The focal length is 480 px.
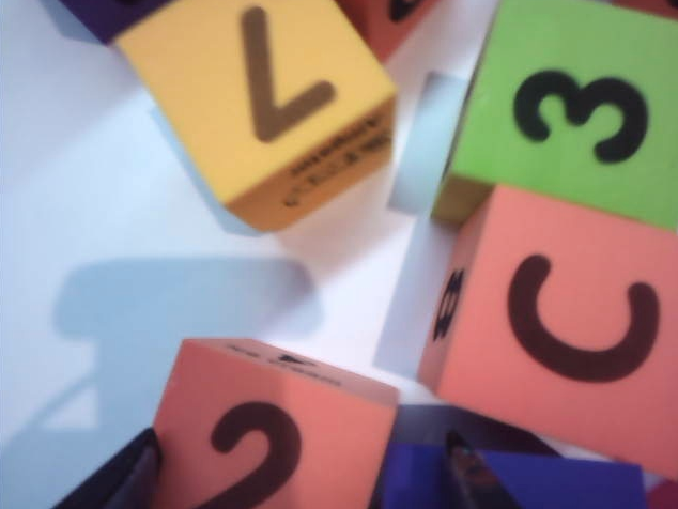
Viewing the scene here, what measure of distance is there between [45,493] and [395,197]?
0.147 m

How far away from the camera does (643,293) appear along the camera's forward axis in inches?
4.00

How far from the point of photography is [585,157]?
107mm

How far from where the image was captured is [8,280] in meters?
0.166

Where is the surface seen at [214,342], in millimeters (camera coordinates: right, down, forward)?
(-30, 21, 116)

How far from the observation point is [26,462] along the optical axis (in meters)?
0.158

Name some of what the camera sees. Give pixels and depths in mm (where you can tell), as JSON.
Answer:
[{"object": "purple block", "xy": [509, 483]}, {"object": "yellow block", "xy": [262, 103], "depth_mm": 115}]

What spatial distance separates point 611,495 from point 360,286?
0.086 m

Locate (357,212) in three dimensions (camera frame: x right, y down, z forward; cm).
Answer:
(0.6, -1.4, 16.1)

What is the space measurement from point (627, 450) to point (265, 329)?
103mm

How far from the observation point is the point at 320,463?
10.0 cm

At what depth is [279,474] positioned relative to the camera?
0.101 metres

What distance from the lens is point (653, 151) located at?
0.350 feet

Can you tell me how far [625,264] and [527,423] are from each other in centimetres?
4.0

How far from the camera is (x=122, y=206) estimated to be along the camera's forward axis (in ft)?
0.547

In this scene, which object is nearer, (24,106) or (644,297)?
(644,297)

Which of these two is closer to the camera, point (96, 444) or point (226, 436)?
point (226, 436)
